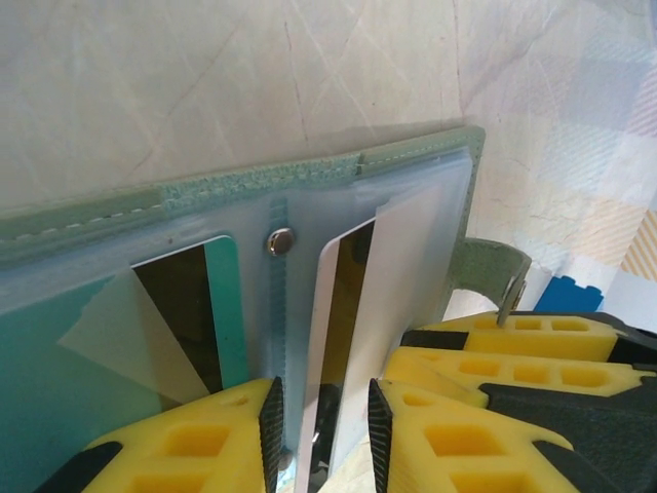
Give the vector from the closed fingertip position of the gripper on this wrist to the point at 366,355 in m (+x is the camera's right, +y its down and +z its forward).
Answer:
(0.011, -0.005, 0.018)

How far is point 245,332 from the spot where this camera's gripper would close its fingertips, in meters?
0.027

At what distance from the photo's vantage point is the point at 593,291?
0.852 ft

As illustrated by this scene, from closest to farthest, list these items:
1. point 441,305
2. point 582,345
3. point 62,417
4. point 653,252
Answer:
point 62,417, point 582,345, point 441,305, point 653,252

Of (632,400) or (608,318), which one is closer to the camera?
(632,400)

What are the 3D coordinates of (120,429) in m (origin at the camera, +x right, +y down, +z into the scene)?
(-0.033, 0.030, 0.065)

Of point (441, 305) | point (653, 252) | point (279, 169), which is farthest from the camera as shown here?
point (653, 252)

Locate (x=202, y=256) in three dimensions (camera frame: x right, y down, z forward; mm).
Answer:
(-20, 1, 68)

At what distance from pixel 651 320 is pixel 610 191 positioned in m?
0.344

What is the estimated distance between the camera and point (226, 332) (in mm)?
77

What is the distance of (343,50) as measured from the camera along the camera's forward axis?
81 millimetres

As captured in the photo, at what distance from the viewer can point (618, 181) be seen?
0.303 meters

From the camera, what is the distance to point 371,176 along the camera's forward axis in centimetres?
9.6

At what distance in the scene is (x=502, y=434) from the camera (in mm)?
64

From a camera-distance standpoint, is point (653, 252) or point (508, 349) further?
point (653, 252)

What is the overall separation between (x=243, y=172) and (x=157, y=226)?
1.9 centimetres

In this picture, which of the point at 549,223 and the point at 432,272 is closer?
the point at 432,272

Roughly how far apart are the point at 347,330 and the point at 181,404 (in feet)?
0.136

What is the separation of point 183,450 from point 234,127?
5.7 centimetres

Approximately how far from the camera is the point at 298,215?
82 millimetres

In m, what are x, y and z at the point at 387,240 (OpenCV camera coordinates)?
(0.016, -0.002, 0.098)

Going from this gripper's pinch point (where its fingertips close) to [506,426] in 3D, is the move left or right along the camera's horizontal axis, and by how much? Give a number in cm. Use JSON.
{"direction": "right", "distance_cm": 3.0}

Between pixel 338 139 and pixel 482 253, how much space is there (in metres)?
0.077

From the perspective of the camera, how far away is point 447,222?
0.122 meters

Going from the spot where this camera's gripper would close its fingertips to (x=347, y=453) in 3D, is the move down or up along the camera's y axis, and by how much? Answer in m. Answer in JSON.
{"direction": "down", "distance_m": 0.031}

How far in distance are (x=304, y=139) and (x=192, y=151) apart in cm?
2.4

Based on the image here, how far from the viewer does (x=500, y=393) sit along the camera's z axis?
9.1cm
